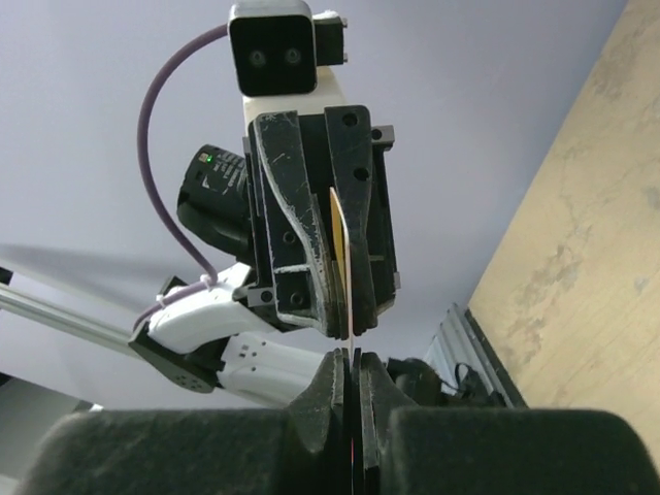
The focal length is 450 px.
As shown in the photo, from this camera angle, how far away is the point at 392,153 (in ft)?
2.418

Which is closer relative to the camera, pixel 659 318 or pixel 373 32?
pixel 659 318

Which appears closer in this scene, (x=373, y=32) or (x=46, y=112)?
(x=373, y=32)

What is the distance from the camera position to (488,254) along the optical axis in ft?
2.539

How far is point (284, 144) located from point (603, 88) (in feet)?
1.914

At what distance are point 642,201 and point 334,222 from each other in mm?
408

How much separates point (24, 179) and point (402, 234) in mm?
658

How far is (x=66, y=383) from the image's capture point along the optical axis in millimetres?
957

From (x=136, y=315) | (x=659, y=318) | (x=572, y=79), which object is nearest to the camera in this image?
(x=659, y=318)

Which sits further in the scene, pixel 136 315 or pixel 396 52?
pixel 136 315

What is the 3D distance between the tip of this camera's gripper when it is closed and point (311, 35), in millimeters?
158

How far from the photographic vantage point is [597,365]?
409mm

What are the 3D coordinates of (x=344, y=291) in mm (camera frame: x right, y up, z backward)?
(5, -15, -157)

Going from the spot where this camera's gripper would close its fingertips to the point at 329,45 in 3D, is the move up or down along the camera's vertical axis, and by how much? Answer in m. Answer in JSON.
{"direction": "up", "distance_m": 0.132}

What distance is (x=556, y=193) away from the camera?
2.015 feet

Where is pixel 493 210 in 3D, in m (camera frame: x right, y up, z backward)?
(0.279, 0.062, -0.747)

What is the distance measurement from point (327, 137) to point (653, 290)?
34.3 cm

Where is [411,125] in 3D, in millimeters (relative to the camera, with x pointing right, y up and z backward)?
(134, 198, -720)

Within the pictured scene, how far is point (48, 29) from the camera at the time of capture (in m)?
0.710

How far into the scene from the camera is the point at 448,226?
2.506ft

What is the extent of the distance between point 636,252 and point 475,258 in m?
0.363

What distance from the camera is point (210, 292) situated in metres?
0.436

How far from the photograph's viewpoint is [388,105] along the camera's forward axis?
715 millimetres

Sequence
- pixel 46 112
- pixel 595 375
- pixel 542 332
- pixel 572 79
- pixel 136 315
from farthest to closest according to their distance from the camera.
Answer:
pixel 136 315, pixel 46 112, pixel 572 79, pixel 542 332, pixel 595 375

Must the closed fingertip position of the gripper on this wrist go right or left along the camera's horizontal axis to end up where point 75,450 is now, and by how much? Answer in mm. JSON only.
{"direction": "left", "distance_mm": 26}

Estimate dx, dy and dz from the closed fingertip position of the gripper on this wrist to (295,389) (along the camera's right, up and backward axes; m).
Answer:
(-0.048, -0.136, -0.373)

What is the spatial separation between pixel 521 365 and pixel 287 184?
1.478 ft
